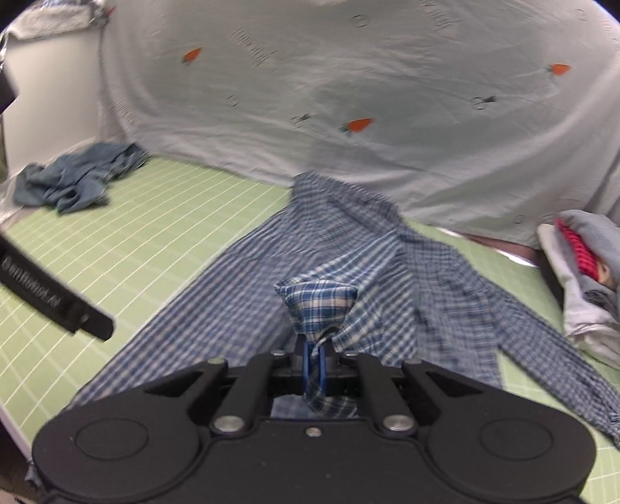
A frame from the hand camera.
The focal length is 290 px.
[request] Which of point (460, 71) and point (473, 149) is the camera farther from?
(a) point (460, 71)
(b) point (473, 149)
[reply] (b)
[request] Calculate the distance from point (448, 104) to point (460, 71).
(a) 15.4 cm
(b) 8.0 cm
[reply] (b)
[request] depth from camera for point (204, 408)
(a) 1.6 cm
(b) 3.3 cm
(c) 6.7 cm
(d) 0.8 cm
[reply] (c)
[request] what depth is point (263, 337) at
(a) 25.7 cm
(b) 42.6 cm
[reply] (a)
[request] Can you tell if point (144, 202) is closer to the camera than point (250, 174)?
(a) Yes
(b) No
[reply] (a)
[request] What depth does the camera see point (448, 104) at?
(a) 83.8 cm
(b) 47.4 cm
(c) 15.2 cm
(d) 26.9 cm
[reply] (b)
